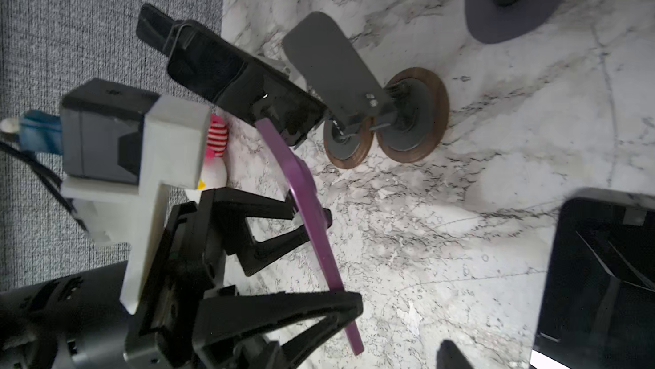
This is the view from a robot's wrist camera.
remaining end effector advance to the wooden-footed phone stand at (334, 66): 20.0 centimeters
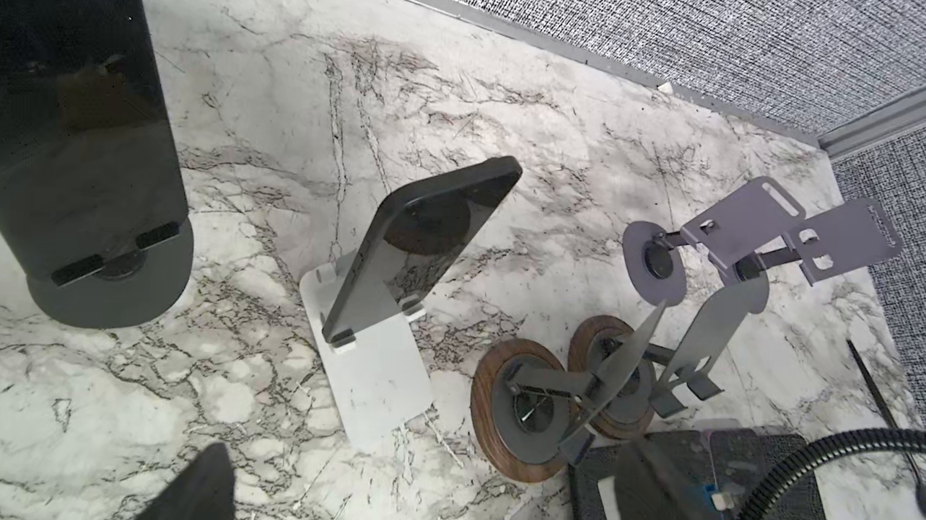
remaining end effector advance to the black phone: 10.5 centimeters
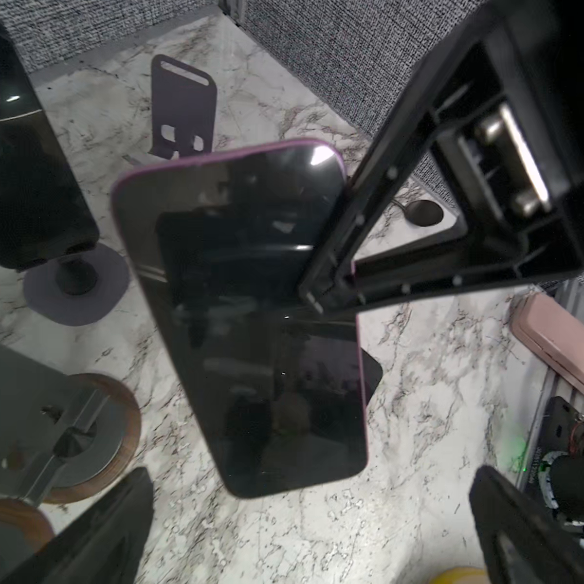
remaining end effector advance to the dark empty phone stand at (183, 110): 29.0 centimeters
